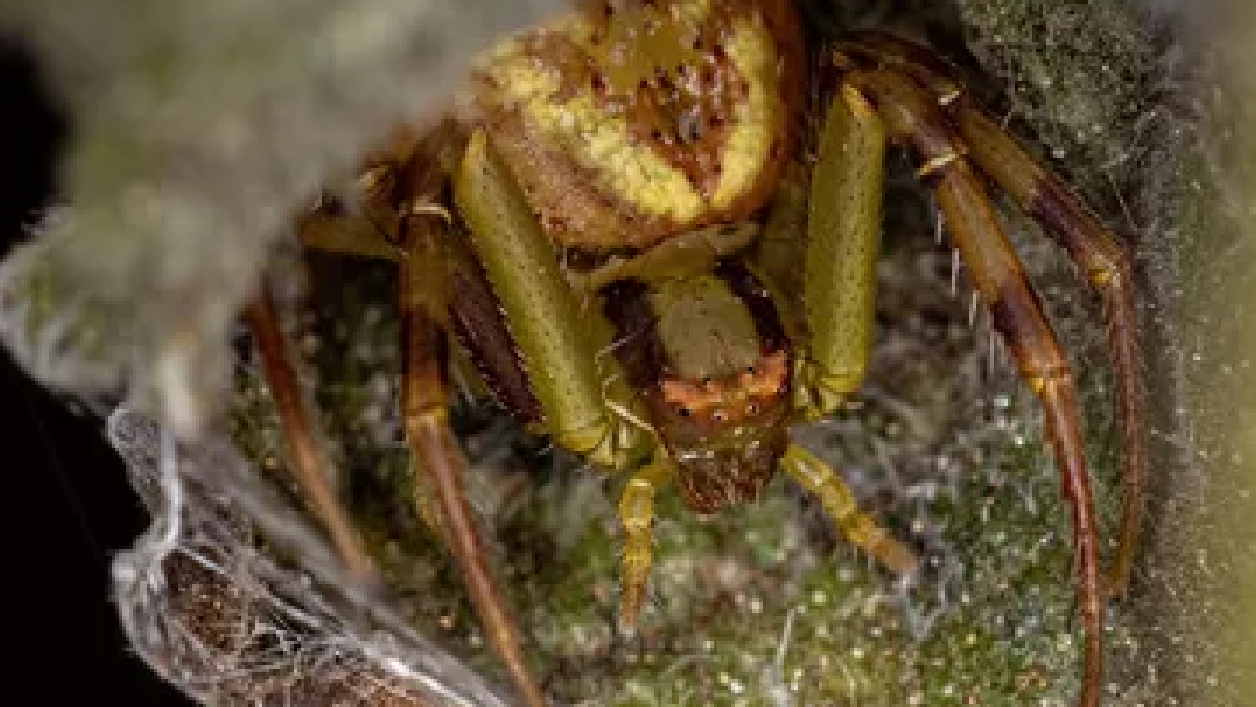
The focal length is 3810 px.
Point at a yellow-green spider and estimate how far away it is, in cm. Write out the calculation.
Position in the image: (697, 271)
Edge pixels: (264, 299), (1131, 285)
Size in pixels = sqrt((1131 - 264)^2 + (299 - 285)^2) = 867 px
True size: about 1.3 cm
Distance = focal length * true size / size in pixels = 3810 * 1.3 / 867 = 5.7 cm
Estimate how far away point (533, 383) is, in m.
0.06
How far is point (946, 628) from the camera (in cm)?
5.6
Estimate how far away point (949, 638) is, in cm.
5.6
